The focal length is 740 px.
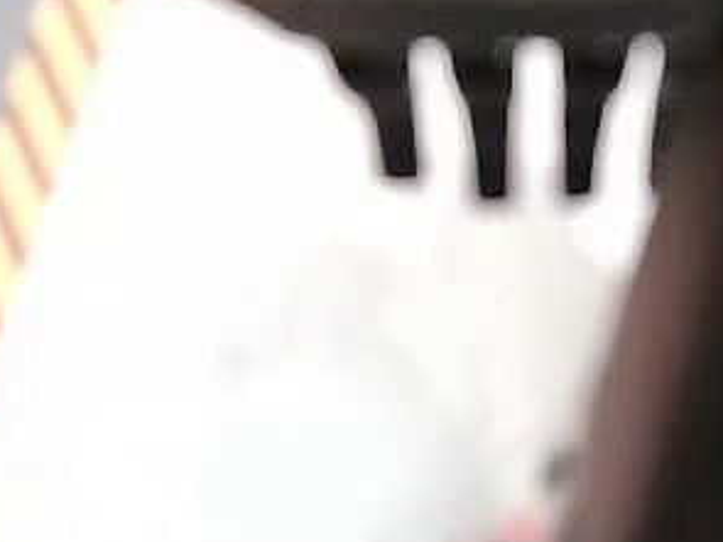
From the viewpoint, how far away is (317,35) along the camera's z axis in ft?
0.27

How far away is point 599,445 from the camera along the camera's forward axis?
0.245ft

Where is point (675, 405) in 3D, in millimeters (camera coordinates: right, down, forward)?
(27, 12, 60)

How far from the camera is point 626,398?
0.227 ft

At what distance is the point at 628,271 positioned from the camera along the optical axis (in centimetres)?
8.0

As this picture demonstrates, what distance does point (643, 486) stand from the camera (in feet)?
0.22

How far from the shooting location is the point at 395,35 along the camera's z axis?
0.275 ft

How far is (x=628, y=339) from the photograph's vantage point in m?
0.07

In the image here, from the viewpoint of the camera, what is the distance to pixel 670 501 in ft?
0.21

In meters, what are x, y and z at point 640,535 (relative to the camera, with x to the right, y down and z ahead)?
(0.027, 0.026, 0.068)

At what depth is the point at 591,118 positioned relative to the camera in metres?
0.14
